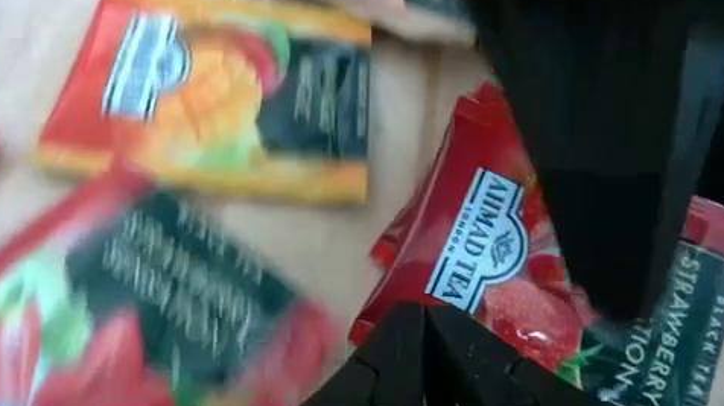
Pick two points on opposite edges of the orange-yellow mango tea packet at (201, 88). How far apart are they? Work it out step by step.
Actual size ≈ 6.7 cm
Edge pixels: (71, 71), (367, 111)
Apparent size = √((367 − 71)² + (111 − 71)²) = 299 px
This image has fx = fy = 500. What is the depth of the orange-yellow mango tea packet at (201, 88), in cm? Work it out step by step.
Distance = focal length × actual size ÷ apparent size = 500 × 6.7 ÷ 299 = 11.2 cm
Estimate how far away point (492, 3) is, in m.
0.09
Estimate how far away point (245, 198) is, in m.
0.10
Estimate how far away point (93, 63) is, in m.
0.11
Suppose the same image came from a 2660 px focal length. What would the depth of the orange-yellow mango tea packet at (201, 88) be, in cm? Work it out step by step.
Distance = focal length × actual size ÷ apparent size = 2660 × 6.7 ÷ 299 = 59.6 cm
